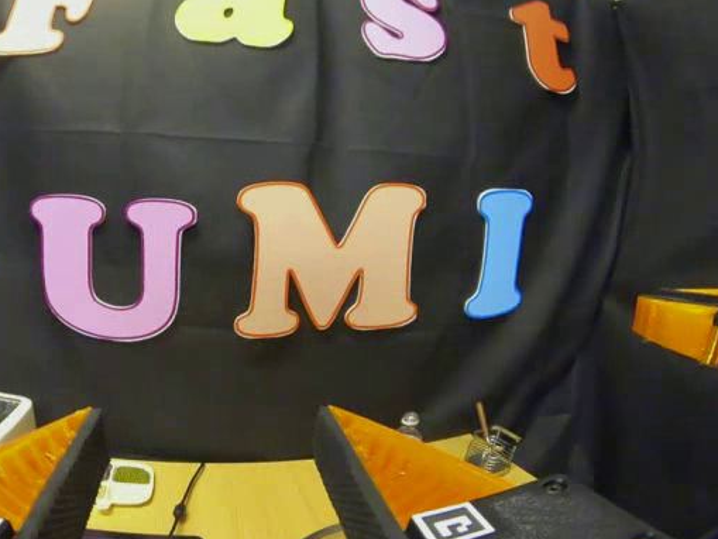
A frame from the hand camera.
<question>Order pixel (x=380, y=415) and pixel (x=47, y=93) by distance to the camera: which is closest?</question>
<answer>pixel (x=47, y=93)</answer>
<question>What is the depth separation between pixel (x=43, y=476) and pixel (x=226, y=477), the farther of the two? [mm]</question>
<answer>651</answer>
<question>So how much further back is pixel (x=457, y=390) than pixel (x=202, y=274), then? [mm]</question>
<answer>210</answer>
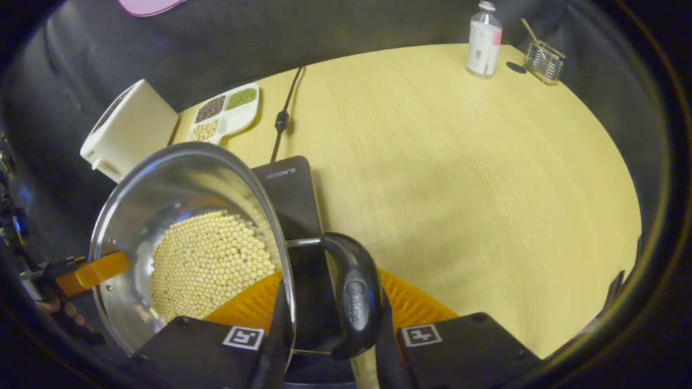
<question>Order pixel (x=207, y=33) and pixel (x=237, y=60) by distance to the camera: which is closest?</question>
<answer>pixel (x=207, y=33)</answer>
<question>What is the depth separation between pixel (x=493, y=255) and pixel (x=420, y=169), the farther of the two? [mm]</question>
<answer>65</answer>
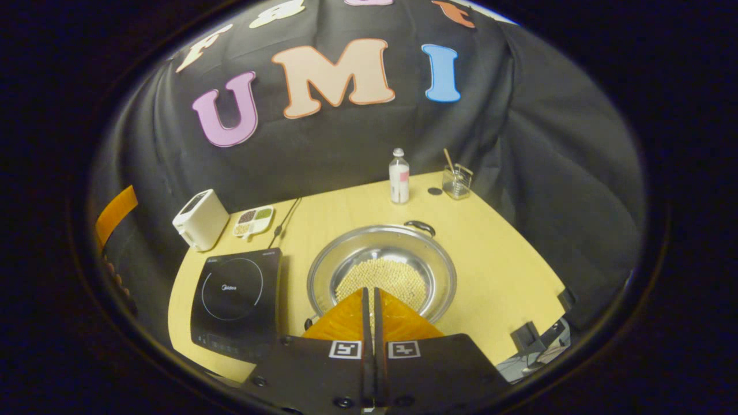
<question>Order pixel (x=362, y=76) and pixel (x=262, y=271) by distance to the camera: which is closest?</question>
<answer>pixel (x=262, y=271)</answer>
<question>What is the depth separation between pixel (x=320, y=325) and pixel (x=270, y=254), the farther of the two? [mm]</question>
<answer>313</answer>
